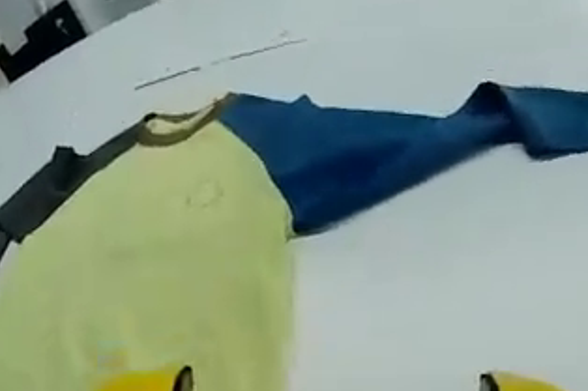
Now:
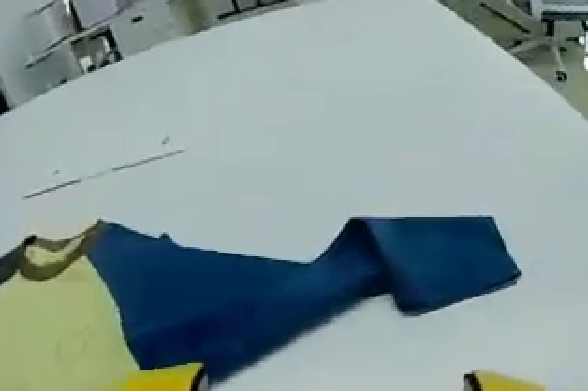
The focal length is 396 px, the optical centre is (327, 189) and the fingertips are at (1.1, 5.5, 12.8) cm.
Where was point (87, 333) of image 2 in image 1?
[222, 182]
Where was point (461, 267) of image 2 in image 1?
[577, 127]
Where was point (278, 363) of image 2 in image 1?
[422, 194]
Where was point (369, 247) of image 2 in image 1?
[500, 105]
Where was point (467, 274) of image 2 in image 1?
[582, 133]
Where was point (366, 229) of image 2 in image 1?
[497, 90]
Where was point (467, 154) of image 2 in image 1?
[571, 50]
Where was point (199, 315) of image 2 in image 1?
[347, 155]
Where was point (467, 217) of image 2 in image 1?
[578, 92]
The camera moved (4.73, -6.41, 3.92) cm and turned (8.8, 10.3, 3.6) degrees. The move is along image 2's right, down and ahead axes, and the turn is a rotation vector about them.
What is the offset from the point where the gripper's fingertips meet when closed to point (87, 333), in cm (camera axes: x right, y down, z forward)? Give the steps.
Same point in image 1: (222, 182)
Lens distortion: too large to triangulate
Depth ≈ 24.5 cm
Right of the camera ≈ -18.2 cm
Down from the camera ≈ 11.0 cm
From the fingertips = (right, down, depth) - fingertips = (-18.2, 11.0, 24.5) - (1.1, 5.5, 12.8) = (-19.3, 5.5, 11.7) cm
Between the fingers? no
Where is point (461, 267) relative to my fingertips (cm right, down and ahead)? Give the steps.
Same point in image 1: (577, 127)
Lens distortion: too large to triangulate
Depth ≈ 23.6 cm
Right of the camera ≈ 8.4 cm
Down from the camera ≈ 5.0 cm
From the fingertips = (right, down, depth) - fingertips = (8.4, 5.0, 23.6) - (1.1, 5.5, 12.8) = (7.3, -0.5, 10.8) cm
Between the fingers? no
